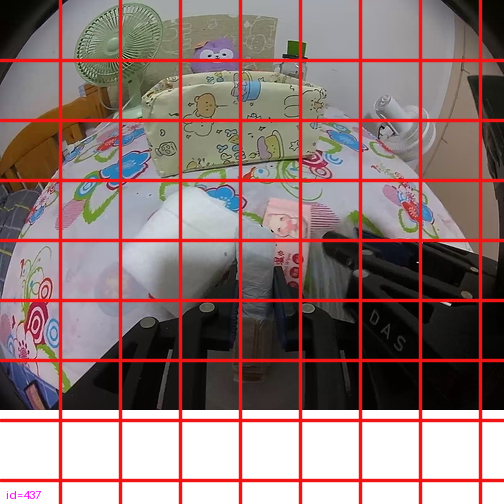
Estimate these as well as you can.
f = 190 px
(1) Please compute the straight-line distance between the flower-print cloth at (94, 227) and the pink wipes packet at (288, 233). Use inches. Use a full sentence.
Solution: From the flower-print cloth at (94, 227) to the pink wipes packet at (288, 233) it is 7.5 inches.
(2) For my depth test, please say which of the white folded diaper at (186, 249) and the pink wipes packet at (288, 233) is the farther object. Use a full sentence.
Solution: In terms of distance to the camera, between the white folded diaper at (186, 249) and the pink wipes packet at (288, 233) the larger belongs to the pink wipes packet.
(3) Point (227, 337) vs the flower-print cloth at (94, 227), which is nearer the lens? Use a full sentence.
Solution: Comparing point (227, 337) and the flower-print cloth at (94, 227), the smaller distance from the camera belongs to point (227, 337).
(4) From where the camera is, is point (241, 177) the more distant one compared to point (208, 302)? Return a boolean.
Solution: true
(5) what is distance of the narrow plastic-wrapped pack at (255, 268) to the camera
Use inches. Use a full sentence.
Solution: In this image, the depth of the narrow plastic-wrapped pack at (255, 268) is roughly 4.1 inches.
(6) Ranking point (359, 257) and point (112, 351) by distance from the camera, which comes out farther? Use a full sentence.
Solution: Between point (359, 257) and point (112, 351), the object deeper in the scene is point (359, 257).
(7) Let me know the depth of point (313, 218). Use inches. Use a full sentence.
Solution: Measured from the camera, point (313, 218) is 6.8 inches away.
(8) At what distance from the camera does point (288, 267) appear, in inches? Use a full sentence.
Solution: The camera depth at point (288, 267) is 5.1 inches.
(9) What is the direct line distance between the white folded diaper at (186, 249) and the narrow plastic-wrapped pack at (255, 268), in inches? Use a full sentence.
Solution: The straight-line distance between the white folded diaper at (186, 249) and the narrow plastic-wrapped pack at (255, 268) is 1.9 inches.
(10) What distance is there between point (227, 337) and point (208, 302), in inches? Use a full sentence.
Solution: The direct distance between point (227, 337) and point (208, 302) works out to 0.8 inches.
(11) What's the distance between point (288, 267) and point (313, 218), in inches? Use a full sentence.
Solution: Taking depth into account, point (288, 267) and point (313, 218) are 2.5 inches apart.
